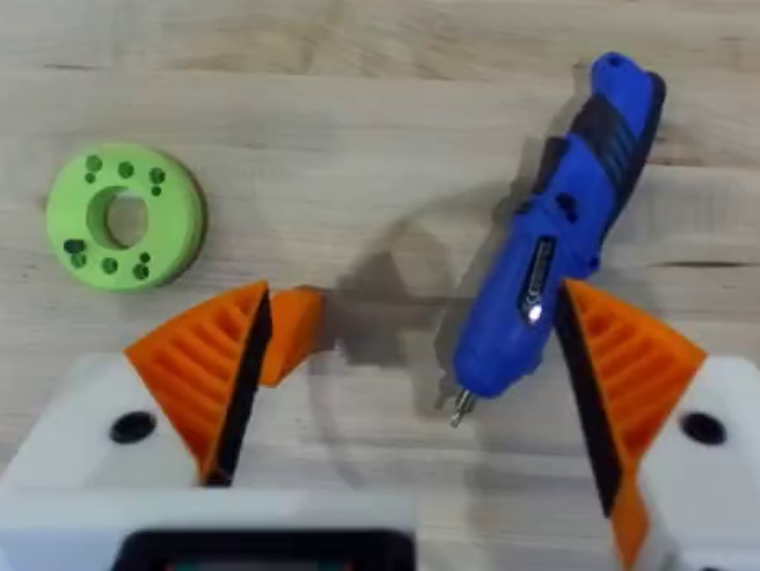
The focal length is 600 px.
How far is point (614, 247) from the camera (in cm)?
35.9
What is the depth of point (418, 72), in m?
0.361
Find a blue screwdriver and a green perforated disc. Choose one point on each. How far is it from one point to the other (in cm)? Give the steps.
Blue screwdriver: at (594, 160), depth ≈ 32.2 cm
Green perforated disc: at (114, 168), depth ≈ 34.9 cm
Offset in the image plane ≈ 27.1 cm
Depth offset = 34.9 - 32.2 = 2.7 cm
Straight-line distance = sqrt(offset in the image plane^2 + depth offset^2) = sqrt(27.1^2 + 2.7^2) = 27.2 cm
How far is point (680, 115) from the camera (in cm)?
35.5
